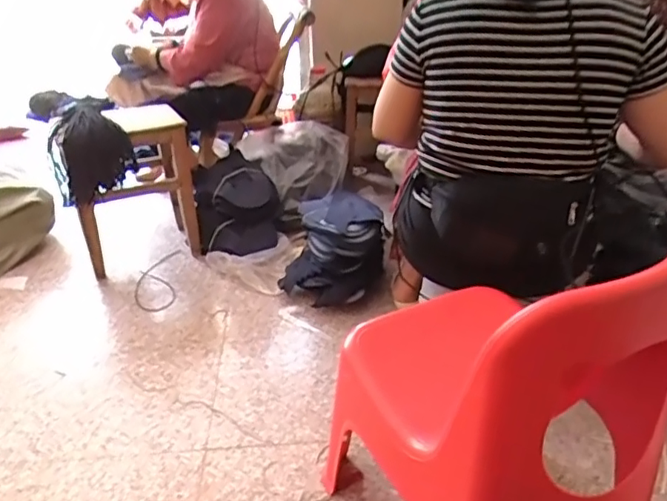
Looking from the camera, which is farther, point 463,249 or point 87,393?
point 87,393

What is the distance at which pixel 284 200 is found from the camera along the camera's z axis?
6.243ft

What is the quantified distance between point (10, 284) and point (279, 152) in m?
0.906

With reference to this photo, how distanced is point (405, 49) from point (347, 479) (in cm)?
80.2

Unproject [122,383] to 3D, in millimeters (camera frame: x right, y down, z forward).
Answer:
(-464, 293, 1250)

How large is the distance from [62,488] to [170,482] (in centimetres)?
19.2

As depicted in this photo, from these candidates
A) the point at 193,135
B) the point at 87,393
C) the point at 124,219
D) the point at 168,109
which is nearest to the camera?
the point at 87,393

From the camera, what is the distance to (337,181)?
1.922 m

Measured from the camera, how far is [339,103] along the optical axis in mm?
2307

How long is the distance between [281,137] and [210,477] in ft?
4.079

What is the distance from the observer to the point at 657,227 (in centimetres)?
116.6

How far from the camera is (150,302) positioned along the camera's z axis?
1527 millimetres

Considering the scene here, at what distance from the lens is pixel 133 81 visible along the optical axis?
2.104 metres

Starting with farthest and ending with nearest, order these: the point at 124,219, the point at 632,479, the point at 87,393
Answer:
the point at 124,219 → the point at 87,393 → the point at 632,479

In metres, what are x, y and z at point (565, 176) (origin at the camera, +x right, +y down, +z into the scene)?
(0.394, -0.125, 0.963)

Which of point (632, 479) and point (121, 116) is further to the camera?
point (121, 116)

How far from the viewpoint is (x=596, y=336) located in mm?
535

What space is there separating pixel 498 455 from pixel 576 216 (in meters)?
0.511

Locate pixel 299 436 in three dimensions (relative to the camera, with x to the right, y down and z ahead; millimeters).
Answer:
(-67, 364, 1109)

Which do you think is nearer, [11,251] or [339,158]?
[11,251]

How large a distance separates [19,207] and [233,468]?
3.848ft

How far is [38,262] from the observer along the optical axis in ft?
5.829

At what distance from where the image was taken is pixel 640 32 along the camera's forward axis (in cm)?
95.9
